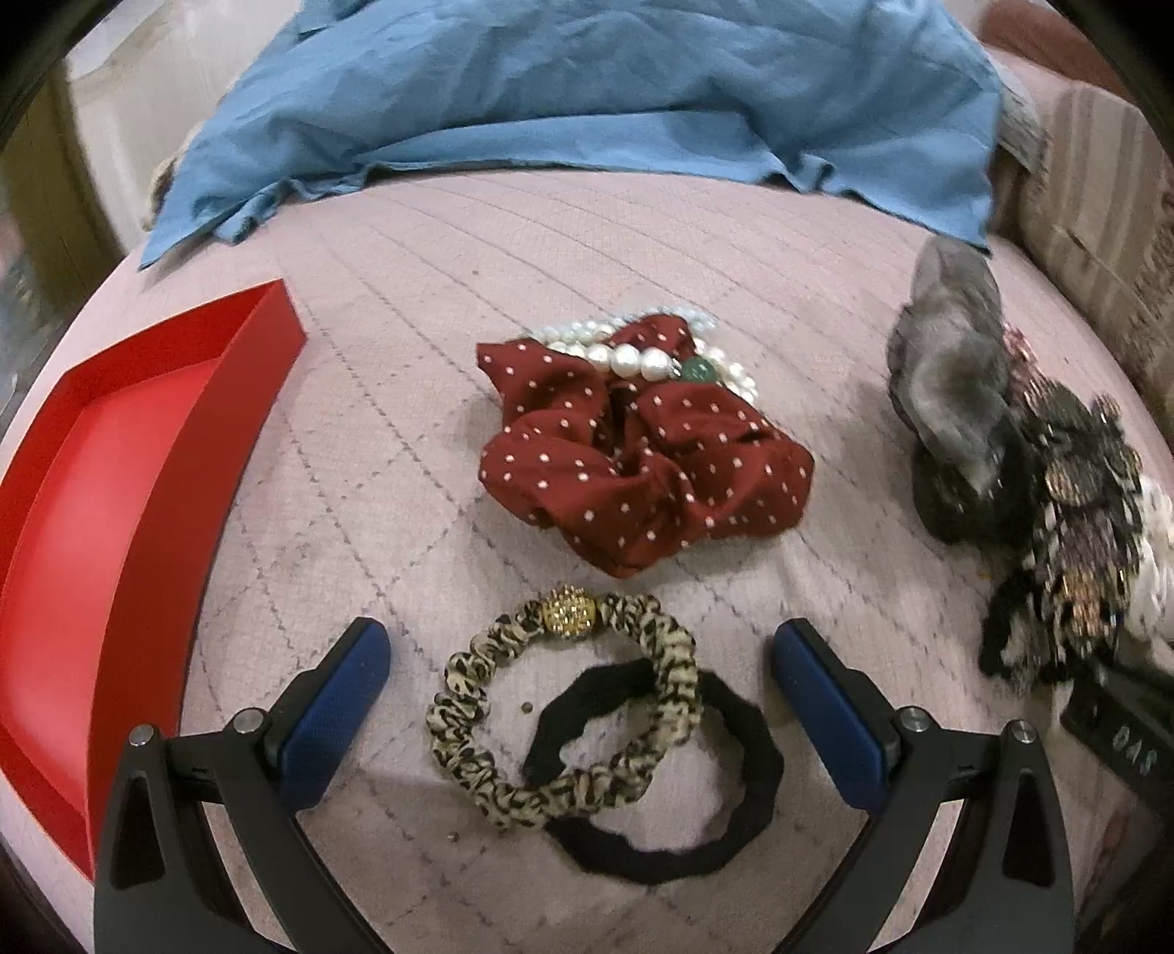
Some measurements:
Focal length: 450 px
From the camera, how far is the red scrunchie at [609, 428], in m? 0.120m
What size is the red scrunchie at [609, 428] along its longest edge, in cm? 7.8cm
